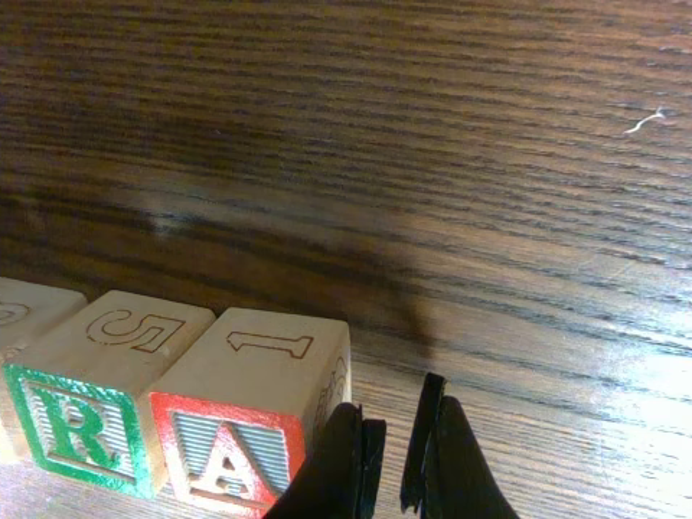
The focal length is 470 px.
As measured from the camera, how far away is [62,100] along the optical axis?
3.99 inches

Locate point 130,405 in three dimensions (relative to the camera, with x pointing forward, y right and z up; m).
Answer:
(0.089, -0.040, -0.028)

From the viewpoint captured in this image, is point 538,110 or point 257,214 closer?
point 538,110

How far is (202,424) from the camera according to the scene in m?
0.087

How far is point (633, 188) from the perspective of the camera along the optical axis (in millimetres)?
78

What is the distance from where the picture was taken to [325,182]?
0.093m

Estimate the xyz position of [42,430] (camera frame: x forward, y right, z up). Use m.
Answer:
(0.099, -0.063, -0.035)

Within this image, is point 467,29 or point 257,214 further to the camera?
point 257,214

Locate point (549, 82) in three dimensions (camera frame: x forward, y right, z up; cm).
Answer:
(7.5, 3.4, 2.9)

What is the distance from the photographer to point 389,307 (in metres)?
0.100

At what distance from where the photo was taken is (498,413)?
105 millimetres

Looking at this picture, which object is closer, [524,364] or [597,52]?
[597,52]

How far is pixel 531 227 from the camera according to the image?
0.085 metres

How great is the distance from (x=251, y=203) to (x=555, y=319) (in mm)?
66

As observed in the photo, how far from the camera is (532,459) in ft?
0.352

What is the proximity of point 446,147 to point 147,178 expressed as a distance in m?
0.065

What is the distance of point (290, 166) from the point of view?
93mm

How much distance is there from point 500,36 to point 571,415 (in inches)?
3.09

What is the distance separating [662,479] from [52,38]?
16.0 centimetres

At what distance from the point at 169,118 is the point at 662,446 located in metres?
0.124
